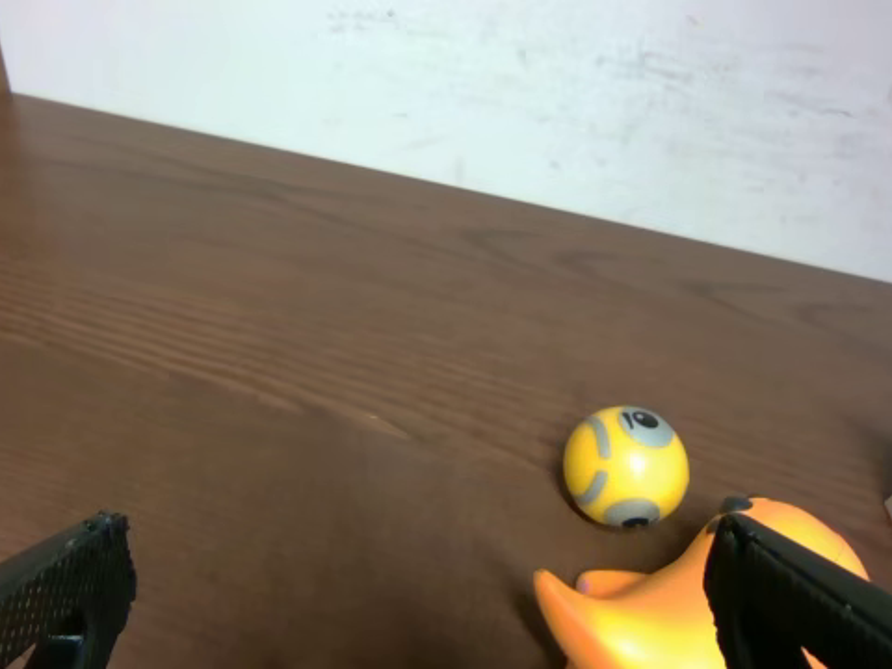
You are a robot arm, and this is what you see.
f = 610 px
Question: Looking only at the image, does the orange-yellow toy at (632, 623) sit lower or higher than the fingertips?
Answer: In the image, the orange-yellow toy at (632, 623) appears lower than the fingertips.

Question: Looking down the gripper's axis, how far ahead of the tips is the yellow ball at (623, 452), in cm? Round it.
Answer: About 15 centimeters along the axis.

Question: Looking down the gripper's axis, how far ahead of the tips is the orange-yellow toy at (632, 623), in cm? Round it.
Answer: About 7 centimeters along the axis.

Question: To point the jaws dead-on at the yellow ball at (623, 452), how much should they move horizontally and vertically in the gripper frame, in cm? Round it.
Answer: Move the gripper 10 centimeters to the right and 10 centimeters down.

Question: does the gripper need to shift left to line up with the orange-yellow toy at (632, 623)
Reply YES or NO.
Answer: NO.

